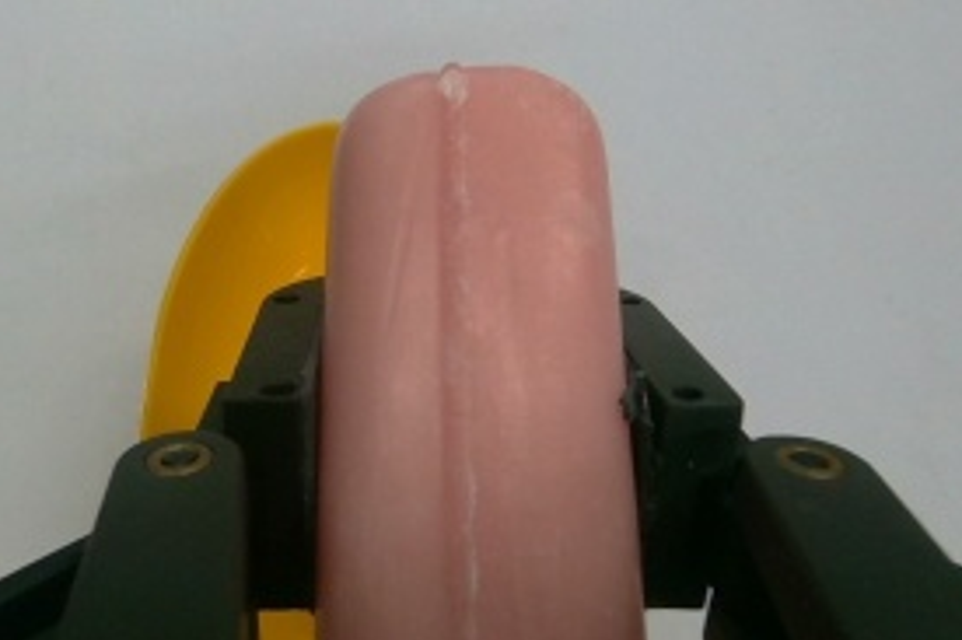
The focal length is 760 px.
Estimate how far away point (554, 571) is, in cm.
7.2
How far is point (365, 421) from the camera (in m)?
0.078
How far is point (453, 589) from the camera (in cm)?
7.1
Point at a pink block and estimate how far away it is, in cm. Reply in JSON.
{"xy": [481, 617], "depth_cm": 7.0}
